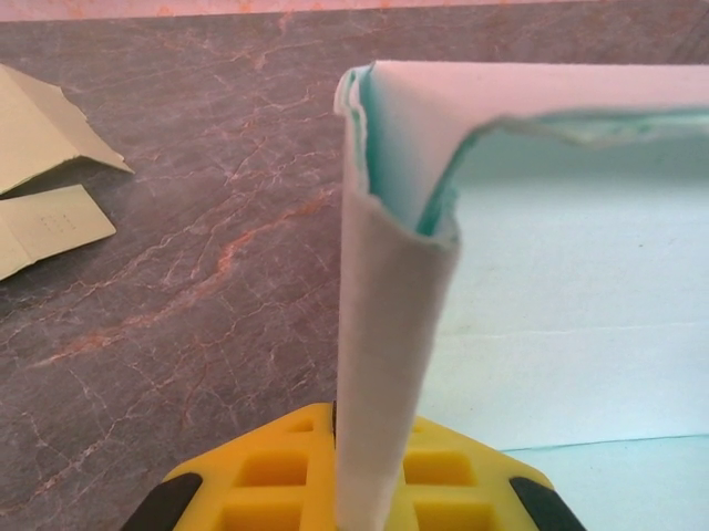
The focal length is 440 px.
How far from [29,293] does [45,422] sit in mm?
69

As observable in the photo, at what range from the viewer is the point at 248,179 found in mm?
279

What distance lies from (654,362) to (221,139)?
0.274 m

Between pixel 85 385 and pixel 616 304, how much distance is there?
20.7 cm

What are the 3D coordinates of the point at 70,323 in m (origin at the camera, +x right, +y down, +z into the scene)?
(-0.135, 0.028, 0.209)

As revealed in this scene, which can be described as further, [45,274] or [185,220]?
[185,220]

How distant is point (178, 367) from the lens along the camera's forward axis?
0.666 ft

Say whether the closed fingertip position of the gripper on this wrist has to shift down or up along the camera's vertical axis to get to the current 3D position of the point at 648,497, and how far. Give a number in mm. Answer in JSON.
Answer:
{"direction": "down", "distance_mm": 29}

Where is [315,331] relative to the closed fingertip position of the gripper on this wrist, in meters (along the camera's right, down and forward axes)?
(-0.018, -0.002, 0.129)

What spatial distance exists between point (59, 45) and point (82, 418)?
0.306 meters

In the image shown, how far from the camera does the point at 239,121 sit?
0.311m

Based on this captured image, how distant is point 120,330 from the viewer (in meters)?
0.210

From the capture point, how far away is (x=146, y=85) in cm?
32.2

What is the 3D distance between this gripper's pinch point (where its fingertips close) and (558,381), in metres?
0.052

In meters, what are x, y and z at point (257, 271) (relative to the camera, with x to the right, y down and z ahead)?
(-0.050, 0.003, 0.239)

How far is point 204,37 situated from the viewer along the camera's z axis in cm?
37.1

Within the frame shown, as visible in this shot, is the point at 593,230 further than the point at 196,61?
No

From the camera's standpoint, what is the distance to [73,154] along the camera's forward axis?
22.9 centimetres

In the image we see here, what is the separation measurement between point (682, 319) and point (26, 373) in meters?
0.243

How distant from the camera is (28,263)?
8.15 inches

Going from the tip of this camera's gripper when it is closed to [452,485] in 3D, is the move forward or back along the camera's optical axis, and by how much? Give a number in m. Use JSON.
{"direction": "back", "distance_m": 0.024}

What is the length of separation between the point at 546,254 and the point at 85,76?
0.360 metres

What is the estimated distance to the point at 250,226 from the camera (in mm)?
257

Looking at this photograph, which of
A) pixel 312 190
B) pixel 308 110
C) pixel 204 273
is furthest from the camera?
pixel 308 110

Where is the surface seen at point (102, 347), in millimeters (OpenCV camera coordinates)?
(-116, 38, 204)

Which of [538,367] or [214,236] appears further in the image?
[214,236]

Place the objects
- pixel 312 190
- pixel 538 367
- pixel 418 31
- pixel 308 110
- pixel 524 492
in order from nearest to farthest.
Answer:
pixel 524 492 < pixel 538 367 < pixel 312 190 < pixel 308 110 < pixel 418 31
